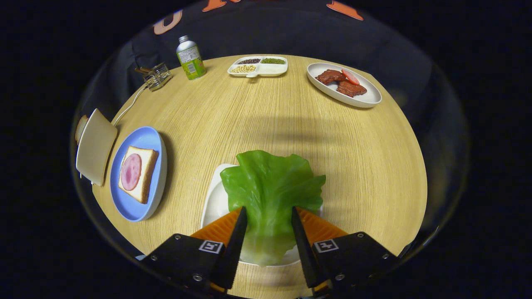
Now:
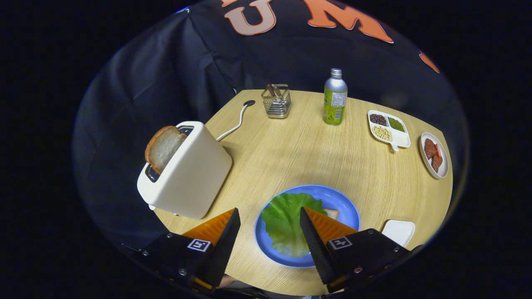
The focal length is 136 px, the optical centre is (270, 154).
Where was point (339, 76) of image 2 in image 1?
[185, 39]
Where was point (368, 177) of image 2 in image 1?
[203, 112]
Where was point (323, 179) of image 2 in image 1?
[160, 125]
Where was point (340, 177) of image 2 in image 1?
[174, 119]
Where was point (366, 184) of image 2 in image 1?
[198, 118]
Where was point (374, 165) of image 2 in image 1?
[217, 99]
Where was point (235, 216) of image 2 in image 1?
on the gripper
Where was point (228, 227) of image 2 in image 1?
on the gripper
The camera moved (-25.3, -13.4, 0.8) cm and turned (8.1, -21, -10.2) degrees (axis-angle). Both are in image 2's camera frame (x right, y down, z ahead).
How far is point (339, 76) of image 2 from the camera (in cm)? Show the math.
Match in image 1: (185, 39)
Lens distortion: too large to triangulate
Depth ~ 24.8 cm
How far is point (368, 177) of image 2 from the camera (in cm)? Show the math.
Match in image 1: (203, 112)
Lens distortion: too large to triangulate
Depth ~ 25.9 cm
